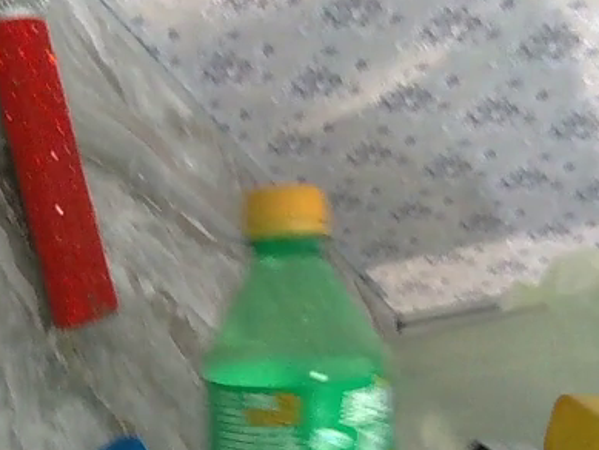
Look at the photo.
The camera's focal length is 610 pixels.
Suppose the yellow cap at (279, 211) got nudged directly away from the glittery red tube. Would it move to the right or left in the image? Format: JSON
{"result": "right"}
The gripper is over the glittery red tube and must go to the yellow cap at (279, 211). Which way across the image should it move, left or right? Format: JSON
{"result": "right"}
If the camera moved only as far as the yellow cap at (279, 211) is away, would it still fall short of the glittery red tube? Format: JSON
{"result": "yes"}
